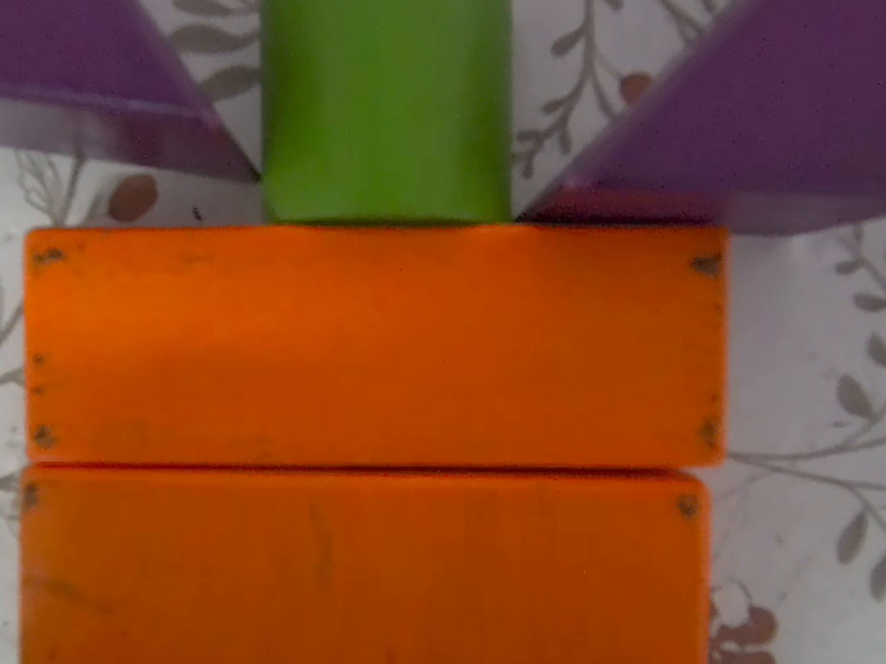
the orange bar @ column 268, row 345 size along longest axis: 8.8 centimeters
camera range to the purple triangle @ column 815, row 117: 6.6 centimeters
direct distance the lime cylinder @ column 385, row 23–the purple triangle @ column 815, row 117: 4.7 centimeters
